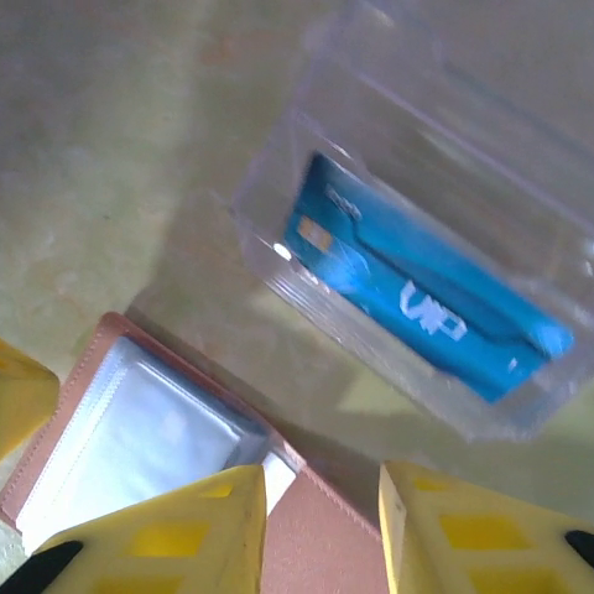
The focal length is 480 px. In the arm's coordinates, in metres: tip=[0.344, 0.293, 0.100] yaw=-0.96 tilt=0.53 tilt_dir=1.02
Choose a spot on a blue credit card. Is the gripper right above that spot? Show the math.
Blue credit card: pixel (364, 246)
Going straight down, the gripper lands at: (375, 408)
Error right in the image: about 0.003 m
Error up in the image: about 0.054 m
Image right, in the arm's axes = (cos(yaw), sin(yaw)) = (cos(-0.96), sin(-0.96)) = (0.574, -0.819)
Image up, in the arm's axes = (-sin(yaw), cos(yaw)) = (0.819, 0.574)
Move = error right * image right + error up * image up = 0.003 * (0.574, -0.819) + 0.054 * (0.819, 0.574) = (0.046, 0.029) m
New position = tip + move = (0.344, 0.293) + (0.046, 0.029) = (0.390, 0.322) m
Length of the move = sqrt(0.046^2 + 0.029^2) = 0.054 m
Lined up (within 0.02 m)? 0.054 >= 0.02, so no
